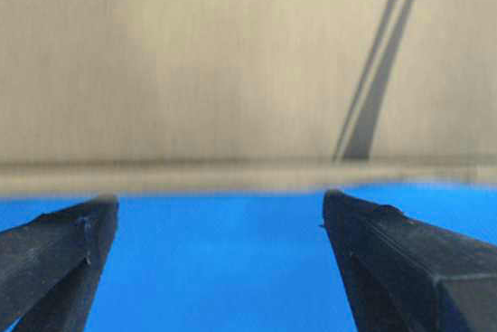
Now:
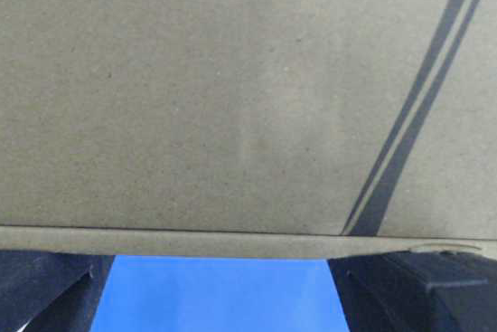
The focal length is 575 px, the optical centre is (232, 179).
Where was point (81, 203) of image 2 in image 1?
moved
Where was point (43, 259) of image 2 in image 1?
on the gripper
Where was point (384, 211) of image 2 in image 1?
moved
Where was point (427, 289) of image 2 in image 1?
on the gripper
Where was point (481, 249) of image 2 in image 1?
moved
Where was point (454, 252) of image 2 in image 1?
moved
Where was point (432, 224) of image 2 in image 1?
moved
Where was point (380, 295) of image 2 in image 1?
on the gripper
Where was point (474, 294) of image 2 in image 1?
on the gripper
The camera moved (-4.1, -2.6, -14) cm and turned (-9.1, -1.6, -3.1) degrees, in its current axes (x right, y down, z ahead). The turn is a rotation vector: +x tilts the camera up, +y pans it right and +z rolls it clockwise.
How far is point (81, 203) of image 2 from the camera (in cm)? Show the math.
Same point in image 1: it moved, so can't triangulate
Depth by eye ~ 10.4 cm
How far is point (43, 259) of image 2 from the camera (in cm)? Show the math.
Same point in image 1: it moves with the camera, so can't triangulate
Depth by eye ~ 11.2 cm
